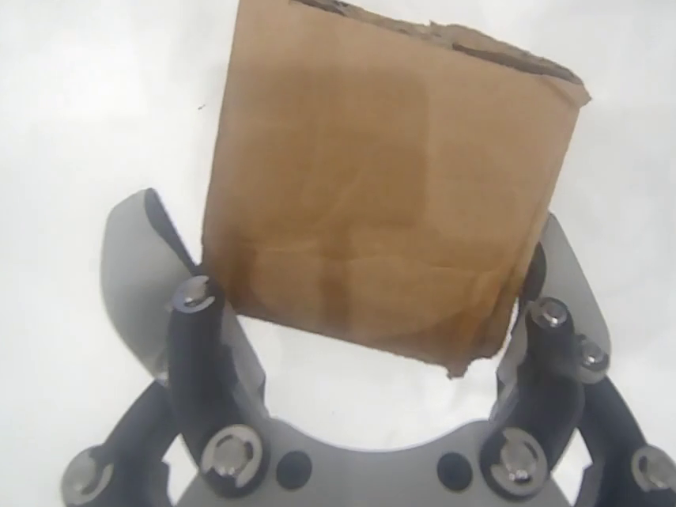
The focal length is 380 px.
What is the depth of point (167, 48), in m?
0.161
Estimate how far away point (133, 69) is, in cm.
16.3
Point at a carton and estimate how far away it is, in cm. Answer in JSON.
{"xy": [393, 164], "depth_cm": 8.8}
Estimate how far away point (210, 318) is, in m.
0.078
